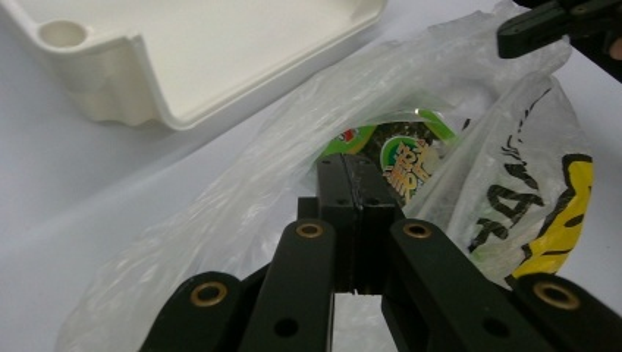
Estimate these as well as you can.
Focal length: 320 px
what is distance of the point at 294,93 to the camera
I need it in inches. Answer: 9.6
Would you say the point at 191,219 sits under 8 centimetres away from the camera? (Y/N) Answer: N
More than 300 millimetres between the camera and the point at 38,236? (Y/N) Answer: N
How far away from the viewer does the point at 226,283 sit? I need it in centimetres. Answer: 6.0
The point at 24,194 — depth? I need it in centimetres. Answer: 16.9
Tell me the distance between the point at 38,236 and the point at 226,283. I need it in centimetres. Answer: 16.0
